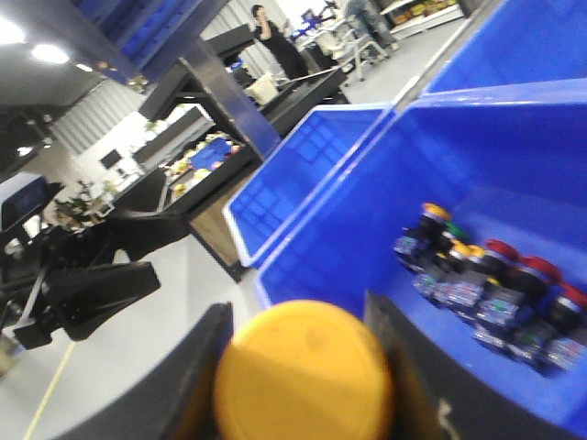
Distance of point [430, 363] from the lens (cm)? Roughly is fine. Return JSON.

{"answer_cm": 8}

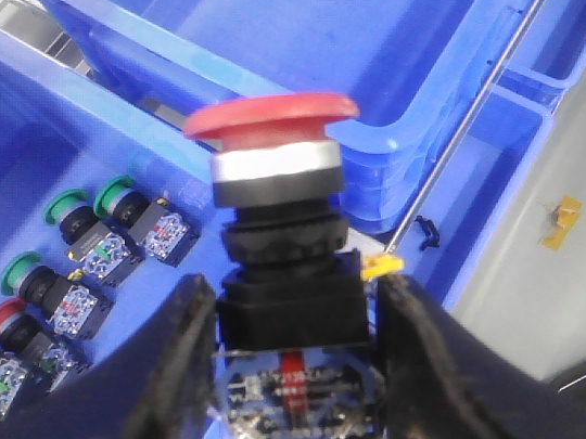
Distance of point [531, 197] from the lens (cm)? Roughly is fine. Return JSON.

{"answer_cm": 124}

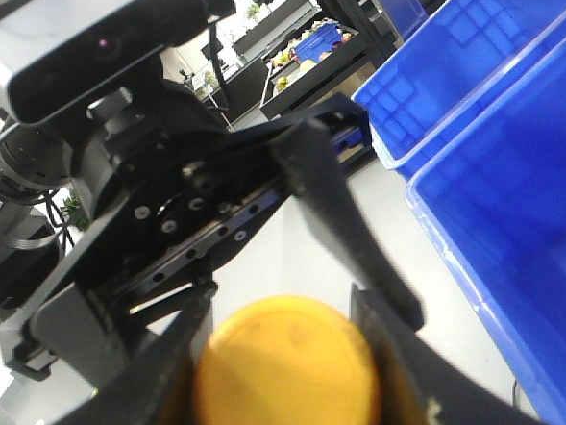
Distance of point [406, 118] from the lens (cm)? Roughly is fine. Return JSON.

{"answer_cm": 92}

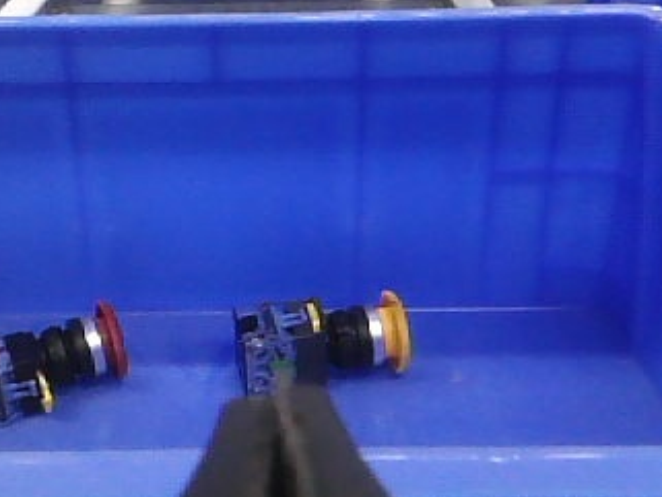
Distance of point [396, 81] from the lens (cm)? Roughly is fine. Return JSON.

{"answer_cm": 48}

